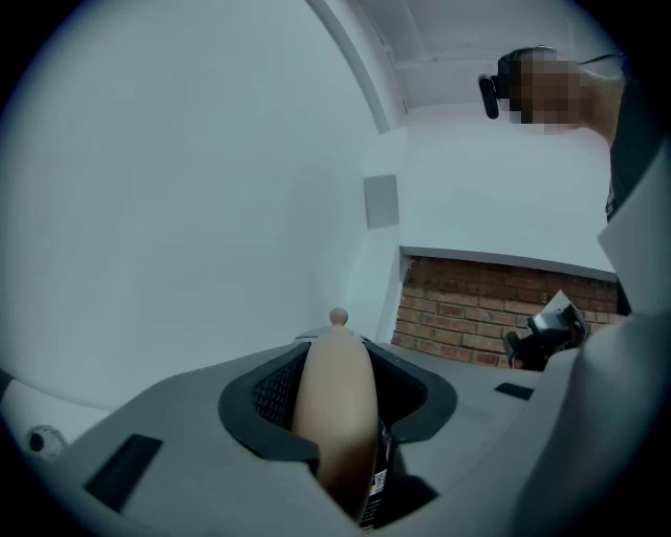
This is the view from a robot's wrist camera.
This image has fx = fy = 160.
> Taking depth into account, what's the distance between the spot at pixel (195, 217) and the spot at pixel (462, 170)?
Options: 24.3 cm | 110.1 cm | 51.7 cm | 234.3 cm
110.1 cm
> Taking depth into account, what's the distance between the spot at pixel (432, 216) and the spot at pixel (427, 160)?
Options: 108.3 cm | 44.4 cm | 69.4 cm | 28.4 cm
44.4 cm
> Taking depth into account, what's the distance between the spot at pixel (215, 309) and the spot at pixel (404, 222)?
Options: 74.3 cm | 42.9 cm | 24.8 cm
74.3 cm
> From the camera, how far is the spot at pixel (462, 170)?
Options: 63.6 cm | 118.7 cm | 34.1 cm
63.6 cm
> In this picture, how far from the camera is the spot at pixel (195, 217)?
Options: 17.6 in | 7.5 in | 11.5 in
7.5 in
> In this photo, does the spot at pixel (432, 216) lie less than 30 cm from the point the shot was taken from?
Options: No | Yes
No
